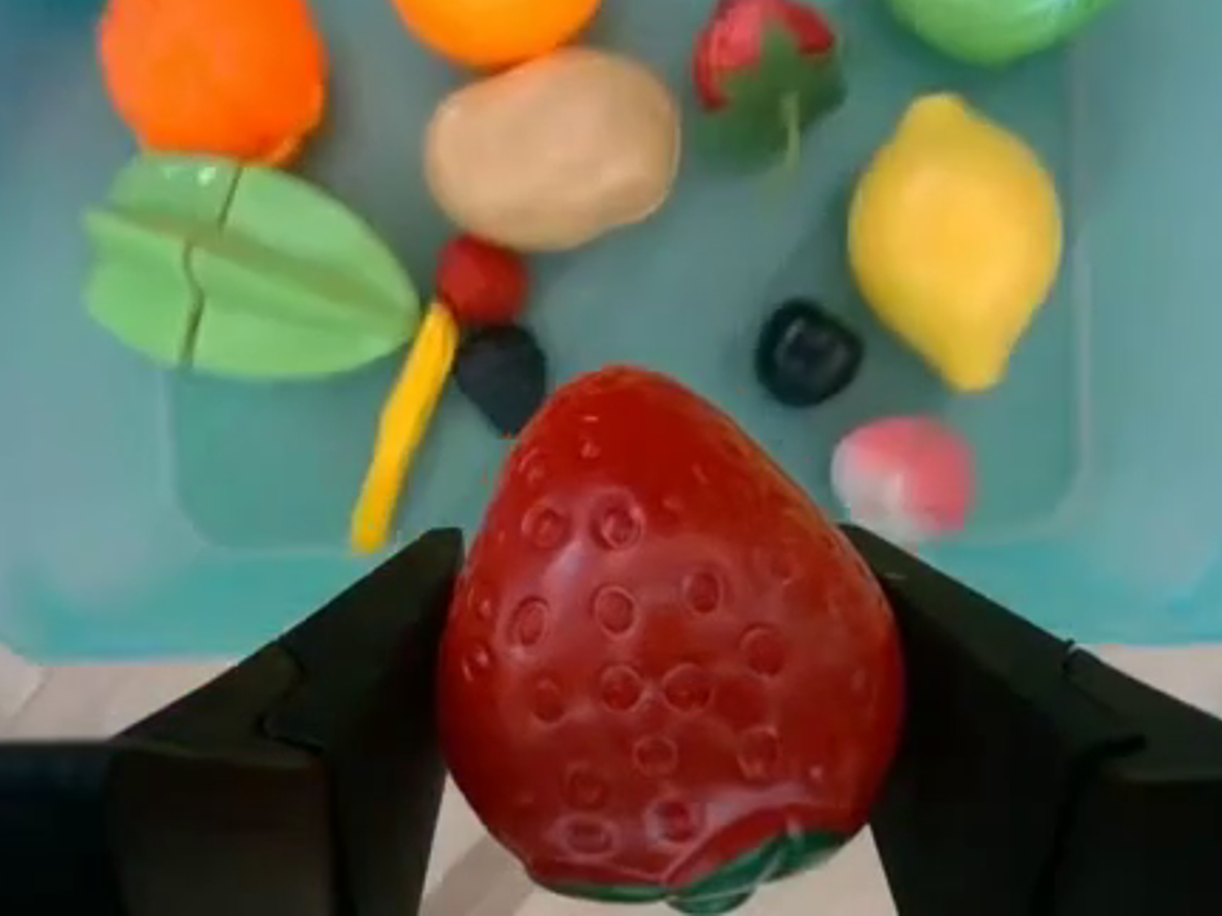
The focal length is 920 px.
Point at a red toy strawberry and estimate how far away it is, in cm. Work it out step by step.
Pixel: (766, 49)
Edge pixels: (733, 142), (802, 3)
Size in pixels = √((802 − 733)² + (142 − 3)²) = 155 px
True size ≈ 3.3 cm
Depth = focal length × true size ÷ size in pixels = 920 × 3.3 ÷ 155 = 19.6 cm
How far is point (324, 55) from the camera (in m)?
0.233
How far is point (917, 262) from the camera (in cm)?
19.1
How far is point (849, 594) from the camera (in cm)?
7.6
